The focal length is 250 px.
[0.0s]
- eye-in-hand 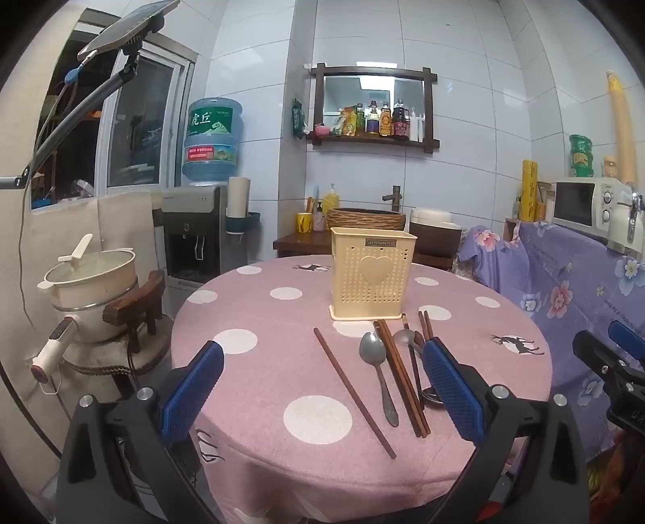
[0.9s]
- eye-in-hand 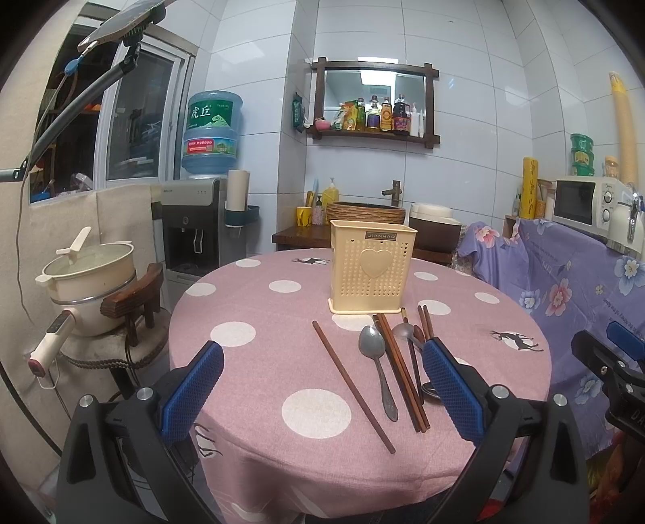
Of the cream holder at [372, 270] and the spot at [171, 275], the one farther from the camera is the spot at [171, 275].
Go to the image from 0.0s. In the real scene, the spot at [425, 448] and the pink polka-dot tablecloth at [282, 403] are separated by 0.157 metres, point to point.
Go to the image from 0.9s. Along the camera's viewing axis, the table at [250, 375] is 0.267 metres out.
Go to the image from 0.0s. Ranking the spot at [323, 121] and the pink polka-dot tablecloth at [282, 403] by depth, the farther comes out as the spot at [323, 121].
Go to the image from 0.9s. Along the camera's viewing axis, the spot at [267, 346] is 0.327 metres out.
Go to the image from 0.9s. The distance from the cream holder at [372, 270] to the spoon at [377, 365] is 0.164 metres.
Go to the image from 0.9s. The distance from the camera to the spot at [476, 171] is 1.182 metres.
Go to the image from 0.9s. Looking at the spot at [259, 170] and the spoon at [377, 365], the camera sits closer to the spoon at [377, 365].
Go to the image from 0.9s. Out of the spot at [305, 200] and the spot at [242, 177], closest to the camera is the spot at [242, 177].
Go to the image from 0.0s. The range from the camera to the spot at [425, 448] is 0.178 metres.
